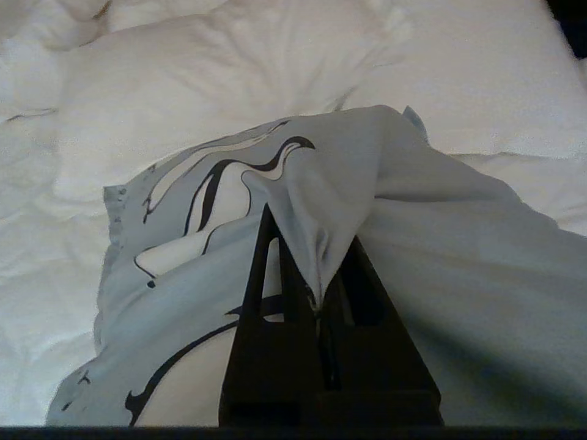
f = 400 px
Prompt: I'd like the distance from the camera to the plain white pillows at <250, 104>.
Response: 757 mm

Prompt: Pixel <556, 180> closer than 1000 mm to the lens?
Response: yes

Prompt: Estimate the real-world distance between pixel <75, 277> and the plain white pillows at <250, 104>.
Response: 457 mm

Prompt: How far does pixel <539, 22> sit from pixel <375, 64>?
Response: 319 mm

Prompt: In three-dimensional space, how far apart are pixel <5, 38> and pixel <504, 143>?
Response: 1100 mm

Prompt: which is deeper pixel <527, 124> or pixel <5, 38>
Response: pixel <5, 38>

